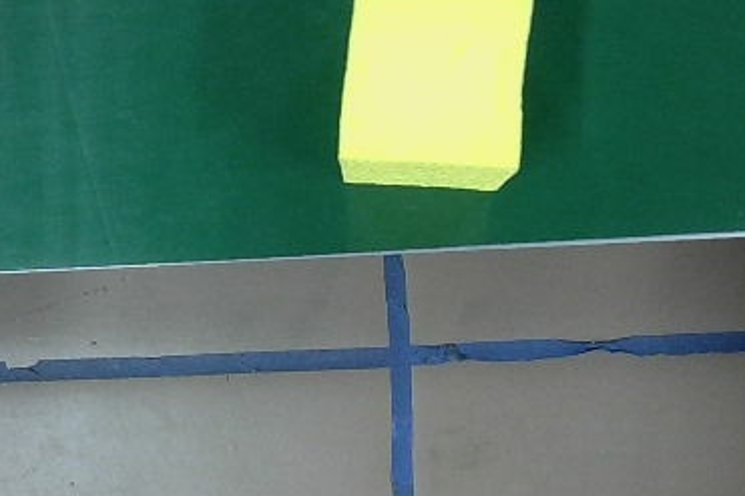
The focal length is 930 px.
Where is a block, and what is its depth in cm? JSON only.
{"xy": [430, 117], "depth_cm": 33.1}
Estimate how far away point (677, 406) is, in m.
0.452
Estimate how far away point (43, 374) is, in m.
0.463
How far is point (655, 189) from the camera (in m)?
0.367
